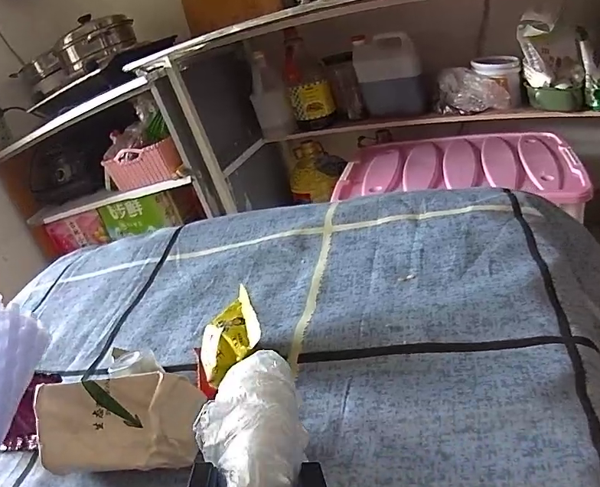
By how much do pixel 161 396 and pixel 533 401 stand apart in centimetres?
18.2

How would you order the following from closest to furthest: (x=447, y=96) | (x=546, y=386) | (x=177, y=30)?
(x=546, y=386)
(x=447, y=96)
(x=177, y=30)

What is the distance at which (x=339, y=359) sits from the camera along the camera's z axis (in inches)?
10.34

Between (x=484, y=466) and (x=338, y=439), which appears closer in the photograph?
(x=484, y=466)

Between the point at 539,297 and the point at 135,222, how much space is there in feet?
3.992

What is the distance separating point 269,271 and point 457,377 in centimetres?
19.0

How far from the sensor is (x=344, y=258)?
362 millimetres

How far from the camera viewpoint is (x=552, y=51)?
0.927m

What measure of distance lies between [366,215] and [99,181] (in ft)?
3.588

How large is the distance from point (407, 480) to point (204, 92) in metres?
1.076

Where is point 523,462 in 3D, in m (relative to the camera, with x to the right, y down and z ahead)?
(0.098, 0.086, 0.168)

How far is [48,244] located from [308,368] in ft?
4.694

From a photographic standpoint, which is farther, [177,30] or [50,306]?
[177,30]

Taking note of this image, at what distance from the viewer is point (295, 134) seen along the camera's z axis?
127.0 centimetres

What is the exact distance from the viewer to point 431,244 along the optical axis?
1.115ft

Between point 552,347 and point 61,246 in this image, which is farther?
point 61,246

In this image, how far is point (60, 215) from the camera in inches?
51.69

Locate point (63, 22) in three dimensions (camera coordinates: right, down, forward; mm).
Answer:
(-790, -847, 1406)

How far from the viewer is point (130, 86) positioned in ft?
3.210

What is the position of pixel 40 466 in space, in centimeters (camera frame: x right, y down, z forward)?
(-16.7, 13.6, 24.3)

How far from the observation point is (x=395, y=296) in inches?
11.78

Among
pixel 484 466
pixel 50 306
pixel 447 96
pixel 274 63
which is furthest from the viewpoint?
pixel 274 63

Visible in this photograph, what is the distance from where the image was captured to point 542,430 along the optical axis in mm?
180
